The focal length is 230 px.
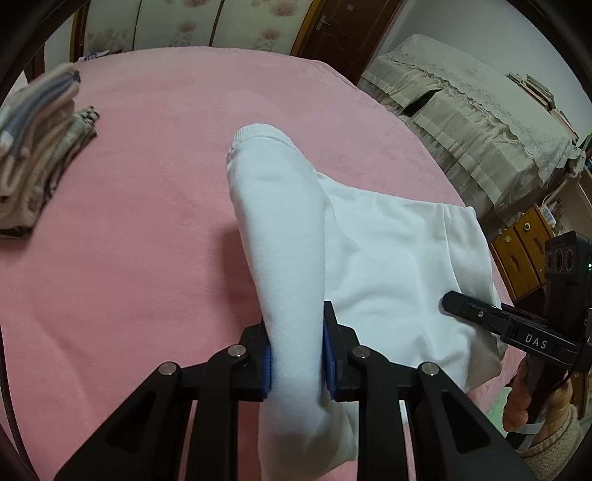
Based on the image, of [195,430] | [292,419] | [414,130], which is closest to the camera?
[195,430]

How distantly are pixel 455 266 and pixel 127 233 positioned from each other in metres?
0.315

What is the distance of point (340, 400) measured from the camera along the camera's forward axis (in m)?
0.062

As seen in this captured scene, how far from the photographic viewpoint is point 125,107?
1.004ft

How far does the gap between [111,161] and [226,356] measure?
1.092ft

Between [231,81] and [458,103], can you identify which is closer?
[231,81]

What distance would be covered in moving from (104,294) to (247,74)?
0.718 meters

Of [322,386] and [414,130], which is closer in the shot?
[322,386]

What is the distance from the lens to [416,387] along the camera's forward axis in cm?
6.0

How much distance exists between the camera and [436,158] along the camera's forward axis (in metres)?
0.953

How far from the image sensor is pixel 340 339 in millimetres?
83

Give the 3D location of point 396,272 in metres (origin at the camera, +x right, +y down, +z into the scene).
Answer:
(0.081, 0.016, 0.167)

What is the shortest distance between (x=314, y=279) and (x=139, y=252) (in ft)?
0.582

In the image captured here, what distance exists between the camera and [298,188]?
0.419 feet

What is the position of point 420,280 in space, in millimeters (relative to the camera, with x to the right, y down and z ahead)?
(105, 24, 169)

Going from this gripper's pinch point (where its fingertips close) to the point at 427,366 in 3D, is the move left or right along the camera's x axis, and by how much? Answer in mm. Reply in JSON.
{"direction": "right", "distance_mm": 48}

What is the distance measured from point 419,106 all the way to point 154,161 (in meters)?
1.425

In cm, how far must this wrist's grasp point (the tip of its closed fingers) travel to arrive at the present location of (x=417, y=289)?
10.5

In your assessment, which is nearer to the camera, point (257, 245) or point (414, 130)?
point (257, 245)

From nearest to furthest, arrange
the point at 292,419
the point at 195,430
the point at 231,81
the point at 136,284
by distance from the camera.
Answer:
the point at 195,430
the point at 292,419
the point at 136,284
the point at 231,81

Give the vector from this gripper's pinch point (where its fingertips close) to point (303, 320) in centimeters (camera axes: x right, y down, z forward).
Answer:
(0.4, -0.6, -3.8)

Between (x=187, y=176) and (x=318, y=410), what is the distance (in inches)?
10.89

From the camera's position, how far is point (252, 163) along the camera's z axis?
12.6 cm

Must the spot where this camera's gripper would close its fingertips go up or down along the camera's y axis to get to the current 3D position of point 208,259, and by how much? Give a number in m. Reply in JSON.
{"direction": "up", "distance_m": 0.027}

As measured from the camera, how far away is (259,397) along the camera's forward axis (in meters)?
0.064

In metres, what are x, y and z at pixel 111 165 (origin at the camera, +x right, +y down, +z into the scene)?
(-0.259, -0.123, 0.227)

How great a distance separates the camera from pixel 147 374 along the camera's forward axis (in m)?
0.133
